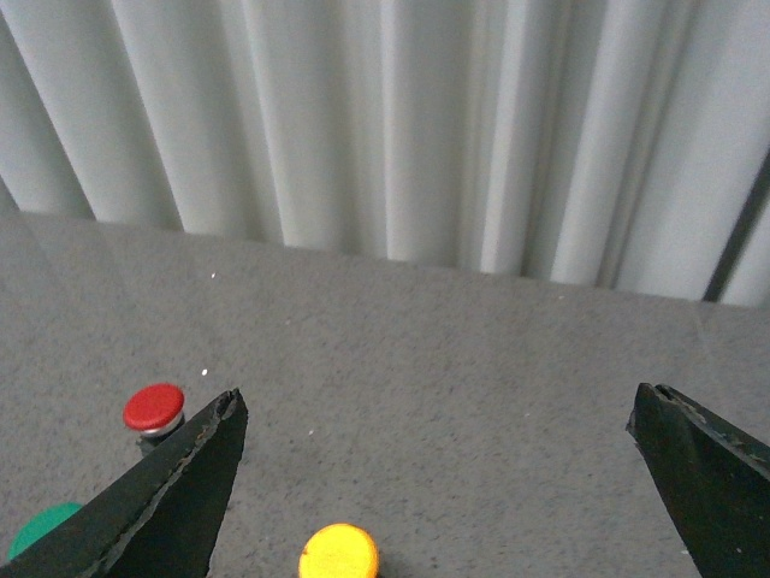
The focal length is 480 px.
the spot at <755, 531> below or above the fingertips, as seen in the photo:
below
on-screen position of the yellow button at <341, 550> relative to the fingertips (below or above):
below
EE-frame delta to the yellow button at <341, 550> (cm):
left: 3.0, down: 16.1, forward: 6.7
